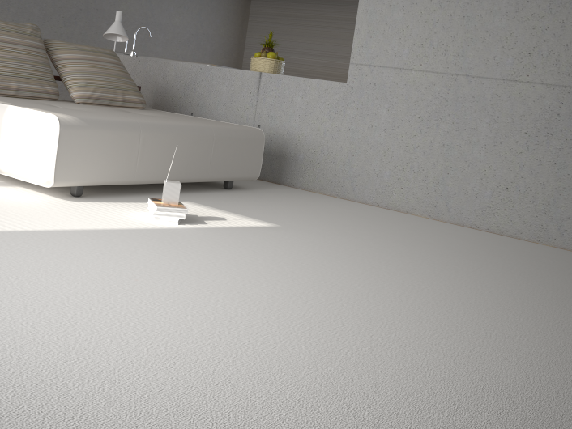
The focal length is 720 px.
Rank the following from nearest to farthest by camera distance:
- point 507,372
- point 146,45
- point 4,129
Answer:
point 507,372 < point 4,129 < point 146,45

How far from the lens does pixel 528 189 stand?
542 centimetres

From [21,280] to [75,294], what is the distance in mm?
238

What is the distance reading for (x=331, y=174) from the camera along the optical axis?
6360 mm

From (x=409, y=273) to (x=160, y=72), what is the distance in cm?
451

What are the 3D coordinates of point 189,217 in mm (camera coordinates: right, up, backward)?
(-593, -15, -4445)

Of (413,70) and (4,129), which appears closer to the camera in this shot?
(4,129)

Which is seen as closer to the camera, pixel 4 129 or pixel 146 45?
pixel 4 129

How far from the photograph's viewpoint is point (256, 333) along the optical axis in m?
2.54

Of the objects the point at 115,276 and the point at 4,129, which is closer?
the point at 115,276

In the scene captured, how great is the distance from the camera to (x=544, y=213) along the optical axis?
5.37 metres

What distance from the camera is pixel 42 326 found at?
230 cm

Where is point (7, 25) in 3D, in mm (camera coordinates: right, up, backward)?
(-2169, 1470, -5454)

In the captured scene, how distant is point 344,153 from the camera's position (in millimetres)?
6272

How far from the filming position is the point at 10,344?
213 centimetres

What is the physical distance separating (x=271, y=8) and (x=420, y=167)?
6497 mm

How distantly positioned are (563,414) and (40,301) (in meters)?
1.74

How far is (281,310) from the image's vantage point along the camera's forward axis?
2839mm

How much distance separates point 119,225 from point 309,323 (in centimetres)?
159

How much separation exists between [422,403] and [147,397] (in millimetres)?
794

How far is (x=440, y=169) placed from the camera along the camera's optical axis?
5797 mm

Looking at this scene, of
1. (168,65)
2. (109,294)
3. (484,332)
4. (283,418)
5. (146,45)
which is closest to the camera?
(283,418)

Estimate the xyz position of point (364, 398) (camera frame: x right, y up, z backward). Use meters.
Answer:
(0.23, -0.53, -2.13)
